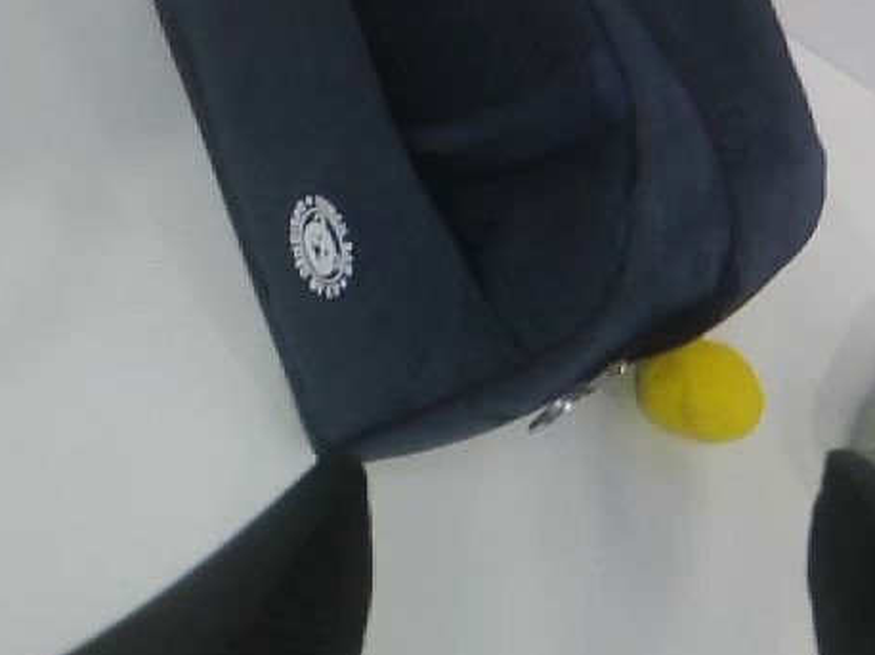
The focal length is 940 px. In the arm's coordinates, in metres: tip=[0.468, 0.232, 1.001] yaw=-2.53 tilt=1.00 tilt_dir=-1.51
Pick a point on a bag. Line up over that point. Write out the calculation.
Bag: at (518, 130)
Going straight down, the gripper lands at: (88, 629)
Offset right in the image ≈ 0.040 m
Offset up in the image ≈ 0.117 m
Image right, in the arm's axes = (cos(yaw), sin(yaw)) = (cos(-2.53), sin(-2.53)) = (-0.819, -0.574)
Image up, in the arm's axes = (-sin(yaw), cos(yaw)) = (0.574, -0.819)
Move = offset right * image right + offset up * image up = 0.040 * (-0.819, -0.574) + 0.117 * (0.574, -0.819) = (0.034, -0.119) m
Target = tip + move = (0.468, 0.232) + (0.034, -0.119) = (0.502, 0.113) m
Length of the move = sqrt(0.034^2 + (-0.119)^2) = 0.124 m
Already lined up (within 0.02 m)? 0.124 >= 0.02, so no
